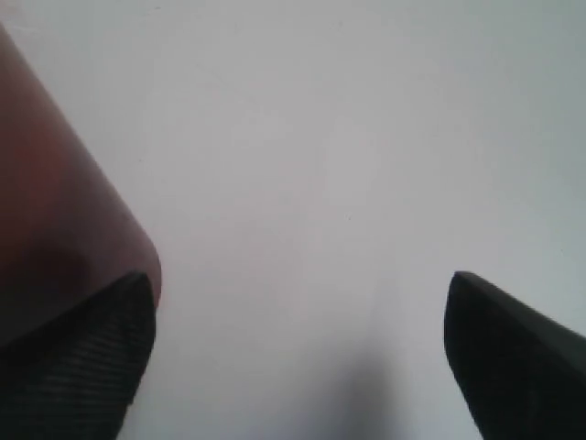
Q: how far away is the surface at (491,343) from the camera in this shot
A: 9.7 centimeters
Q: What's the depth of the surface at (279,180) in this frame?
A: 19.7 centimeters
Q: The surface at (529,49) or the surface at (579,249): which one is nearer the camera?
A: The surface at (579,249)
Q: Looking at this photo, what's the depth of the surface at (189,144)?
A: 20.6 centimeters
